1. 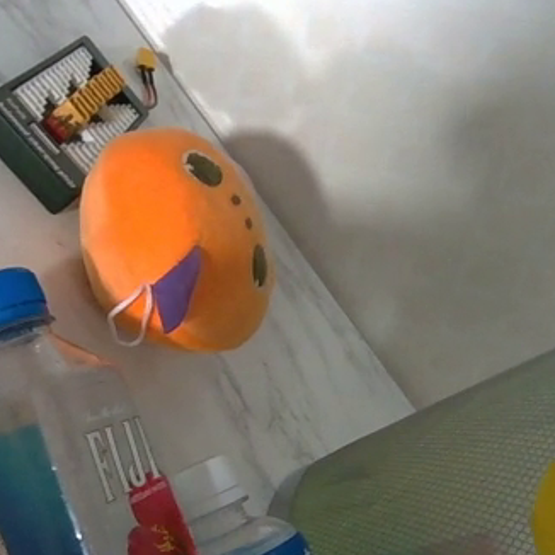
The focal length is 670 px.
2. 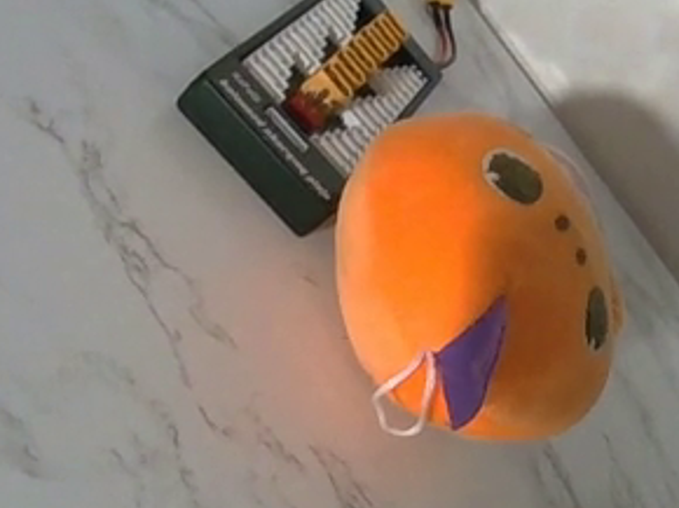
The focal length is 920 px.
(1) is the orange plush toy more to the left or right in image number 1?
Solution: left
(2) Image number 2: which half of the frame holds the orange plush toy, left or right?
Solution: right
